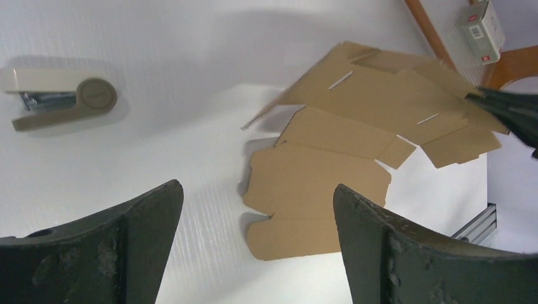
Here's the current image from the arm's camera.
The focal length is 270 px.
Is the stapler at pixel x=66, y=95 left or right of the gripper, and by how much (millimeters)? My estimate is 139 mm to the left.
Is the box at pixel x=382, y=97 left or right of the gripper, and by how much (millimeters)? My estimate is 127 mm to the right.
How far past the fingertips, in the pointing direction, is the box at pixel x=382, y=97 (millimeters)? Roughly 153 mm.
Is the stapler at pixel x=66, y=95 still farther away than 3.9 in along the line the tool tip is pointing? No
